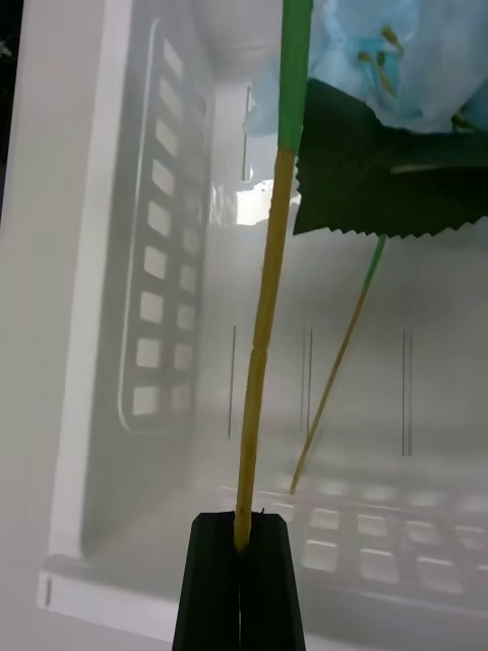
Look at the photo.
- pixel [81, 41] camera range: 352mm.
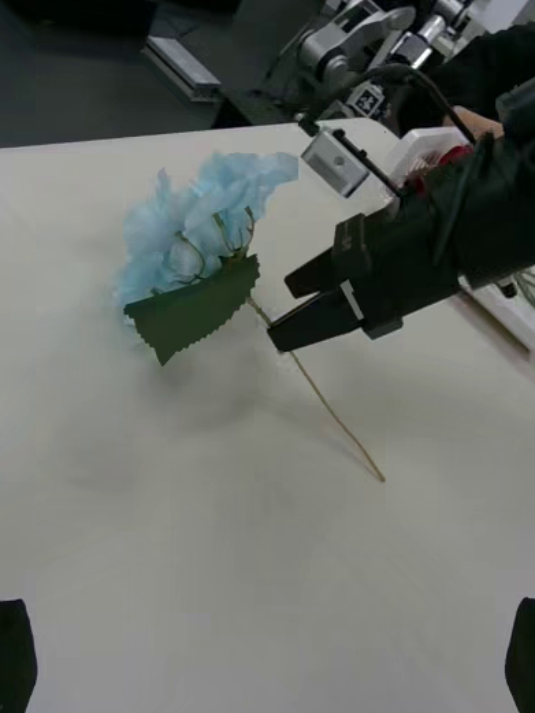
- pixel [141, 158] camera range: 578mm.
